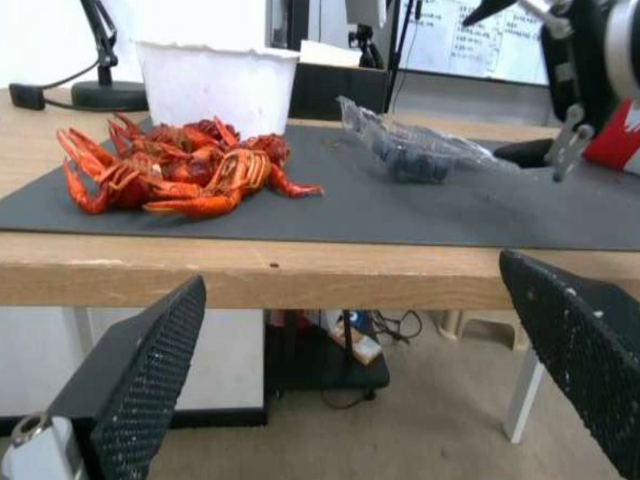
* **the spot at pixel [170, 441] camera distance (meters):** 1.051
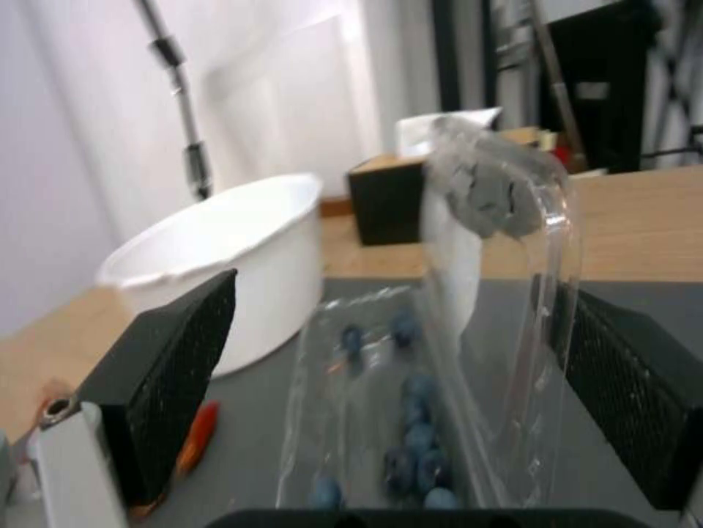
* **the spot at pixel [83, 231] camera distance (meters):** 0.998
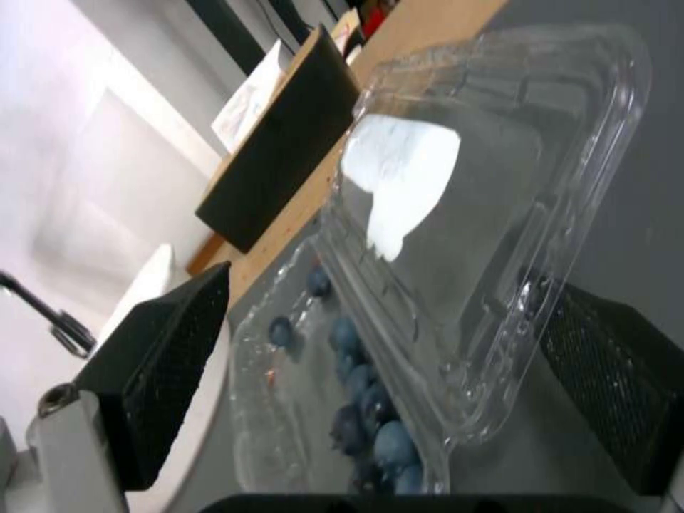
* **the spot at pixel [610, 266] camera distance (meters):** 0.139
